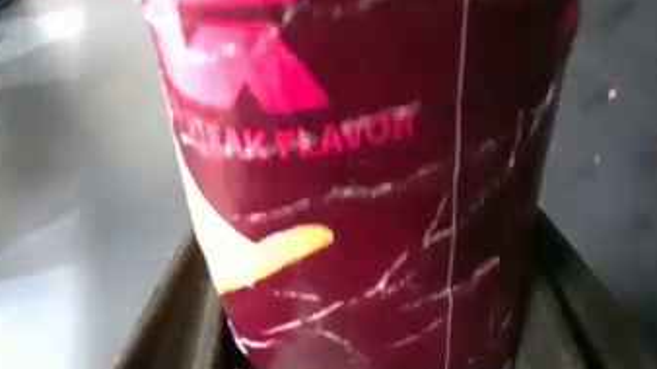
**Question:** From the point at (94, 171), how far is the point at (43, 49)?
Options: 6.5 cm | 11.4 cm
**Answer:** 11.4 cm

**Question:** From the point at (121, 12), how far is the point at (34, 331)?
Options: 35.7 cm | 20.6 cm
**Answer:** 20.6 cm

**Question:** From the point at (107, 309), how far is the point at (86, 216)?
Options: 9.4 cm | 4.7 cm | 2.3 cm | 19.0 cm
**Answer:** 4.7 cm

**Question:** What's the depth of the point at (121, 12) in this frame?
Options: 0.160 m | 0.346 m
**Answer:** 0.346 m

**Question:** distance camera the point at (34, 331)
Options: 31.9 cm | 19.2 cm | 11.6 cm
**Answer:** 19.2 cm

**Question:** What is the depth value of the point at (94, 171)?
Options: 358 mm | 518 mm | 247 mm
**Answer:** 247 mm

